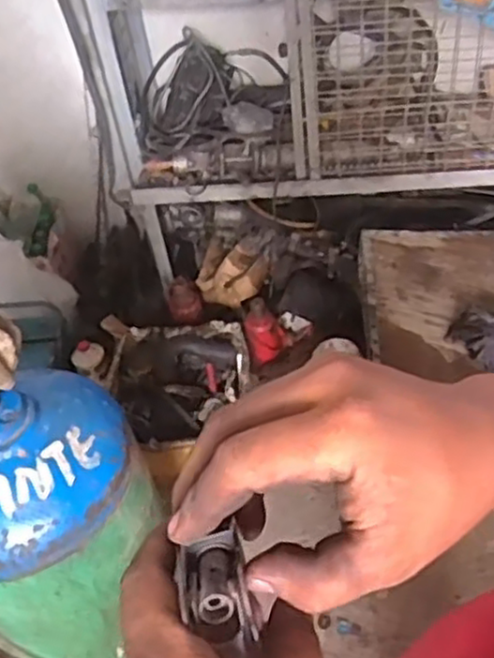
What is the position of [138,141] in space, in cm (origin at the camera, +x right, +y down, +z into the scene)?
(-26.8, -47.6, 174.9)

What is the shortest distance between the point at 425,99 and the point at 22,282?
118.9 cm

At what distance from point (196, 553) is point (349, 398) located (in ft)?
0.313

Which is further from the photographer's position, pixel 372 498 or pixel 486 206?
pixel 486 206

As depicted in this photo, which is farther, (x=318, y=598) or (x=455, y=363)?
(x=455, y=363)

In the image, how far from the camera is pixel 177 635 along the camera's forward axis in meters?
0.273

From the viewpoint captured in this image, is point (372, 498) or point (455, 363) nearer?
point (372, 498)

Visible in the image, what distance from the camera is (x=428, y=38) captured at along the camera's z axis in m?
1.585

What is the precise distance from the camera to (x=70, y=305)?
2.079 metres

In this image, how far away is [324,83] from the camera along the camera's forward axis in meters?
1.640

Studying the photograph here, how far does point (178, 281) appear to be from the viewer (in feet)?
6.273

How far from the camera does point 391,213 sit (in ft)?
6.702

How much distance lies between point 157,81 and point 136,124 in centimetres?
28.1

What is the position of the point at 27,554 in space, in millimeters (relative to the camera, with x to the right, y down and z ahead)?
(-269, 277, 931)

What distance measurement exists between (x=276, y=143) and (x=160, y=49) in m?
0.470

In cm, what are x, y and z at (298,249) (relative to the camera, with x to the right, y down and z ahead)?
(15.8, -24.0, 204.8)

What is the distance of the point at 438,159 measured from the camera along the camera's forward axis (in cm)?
176.3

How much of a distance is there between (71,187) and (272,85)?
28.78 inches

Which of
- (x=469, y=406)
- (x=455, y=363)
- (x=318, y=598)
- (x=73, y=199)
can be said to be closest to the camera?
(x=318, y=598)

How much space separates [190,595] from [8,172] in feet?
7.093

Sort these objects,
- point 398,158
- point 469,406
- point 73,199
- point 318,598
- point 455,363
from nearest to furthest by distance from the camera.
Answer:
1. point 318,598
2. point 469,406
3. point 455,363
4. point 398,158
5. point 73,199

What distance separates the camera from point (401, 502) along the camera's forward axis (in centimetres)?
27.9

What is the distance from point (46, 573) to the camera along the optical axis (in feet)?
3.210
